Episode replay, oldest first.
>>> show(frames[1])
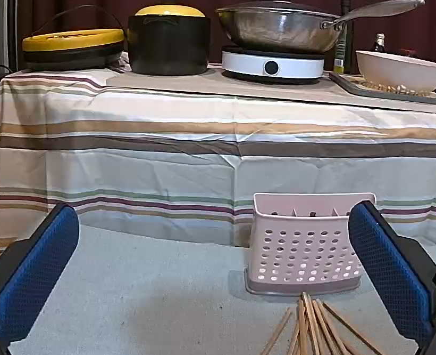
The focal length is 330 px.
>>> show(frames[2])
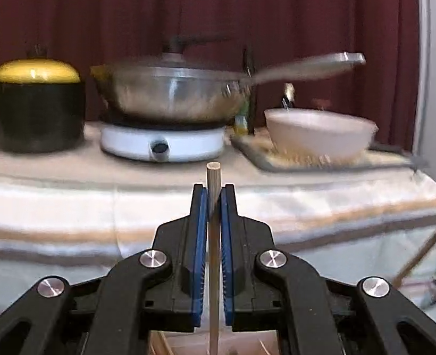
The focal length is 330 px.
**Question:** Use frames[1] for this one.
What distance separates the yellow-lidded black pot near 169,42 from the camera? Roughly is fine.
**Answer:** 0.71 meters

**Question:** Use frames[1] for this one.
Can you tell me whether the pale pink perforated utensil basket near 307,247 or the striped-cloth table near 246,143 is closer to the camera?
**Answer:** the pale pink perforated utensil basket

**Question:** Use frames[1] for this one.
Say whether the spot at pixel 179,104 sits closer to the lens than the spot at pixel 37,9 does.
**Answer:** yes

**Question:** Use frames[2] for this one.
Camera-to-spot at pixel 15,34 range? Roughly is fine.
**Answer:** 0.75 meters

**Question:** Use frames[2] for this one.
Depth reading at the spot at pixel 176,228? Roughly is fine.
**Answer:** 0.10 meters

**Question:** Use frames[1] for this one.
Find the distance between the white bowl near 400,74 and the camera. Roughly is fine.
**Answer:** 0.59 meters

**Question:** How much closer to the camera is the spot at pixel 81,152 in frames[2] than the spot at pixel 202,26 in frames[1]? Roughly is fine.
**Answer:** 0.13 meters

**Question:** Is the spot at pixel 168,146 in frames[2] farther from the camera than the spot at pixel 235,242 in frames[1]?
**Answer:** no

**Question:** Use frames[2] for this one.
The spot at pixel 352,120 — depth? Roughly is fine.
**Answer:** 0.68 meters

